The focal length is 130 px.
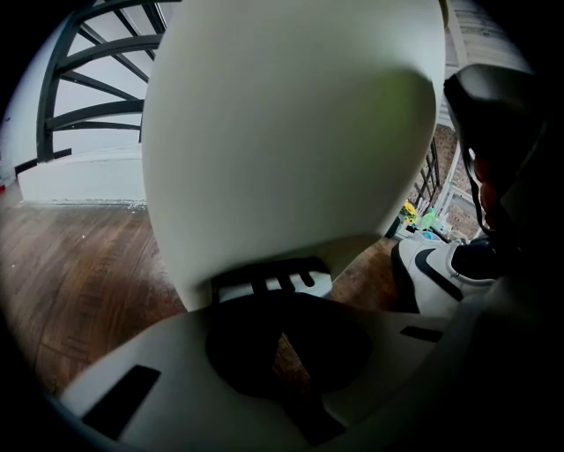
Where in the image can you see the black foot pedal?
(268, 282)

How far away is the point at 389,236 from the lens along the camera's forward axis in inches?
19.63

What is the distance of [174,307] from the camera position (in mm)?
102

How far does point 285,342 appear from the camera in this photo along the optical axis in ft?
0.364
